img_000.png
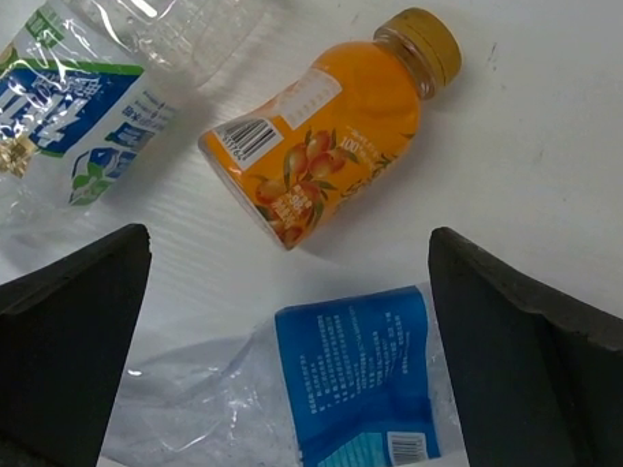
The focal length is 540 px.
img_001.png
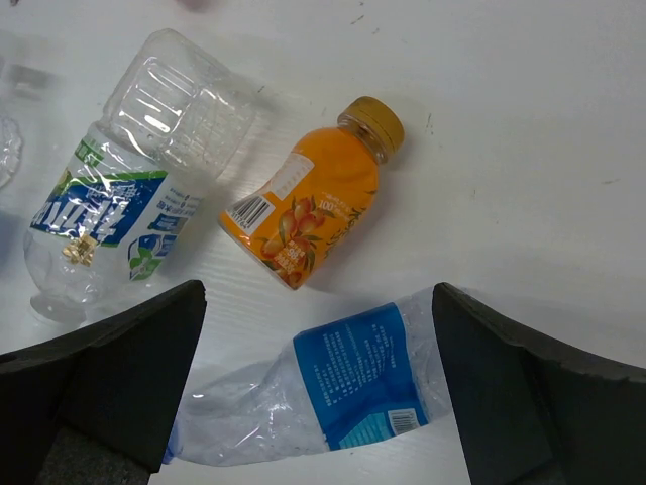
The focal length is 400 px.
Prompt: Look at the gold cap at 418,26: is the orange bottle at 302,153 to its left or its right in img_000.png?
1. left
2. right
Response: 1.

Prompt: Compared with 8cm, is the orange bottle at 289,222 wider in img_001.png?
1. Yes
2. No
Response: 2.

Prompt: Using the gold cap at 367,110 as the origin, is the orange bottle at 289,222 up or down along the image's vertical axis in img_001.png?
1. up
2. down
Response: 2.

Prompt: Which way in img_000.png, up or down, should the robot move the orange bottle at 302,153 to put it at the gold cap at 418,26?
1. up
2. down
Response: 1.

